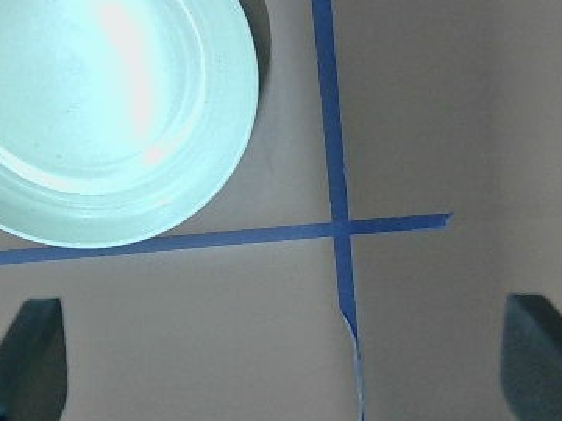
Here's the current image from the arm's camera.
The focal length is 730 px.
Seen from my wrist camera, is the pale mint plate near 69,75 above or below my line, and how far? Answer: up: 0.9 inches
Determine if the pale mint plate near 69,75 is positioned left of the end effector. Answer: yes
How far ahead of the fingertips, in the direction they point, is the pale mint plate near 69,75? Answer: 9.4 inches
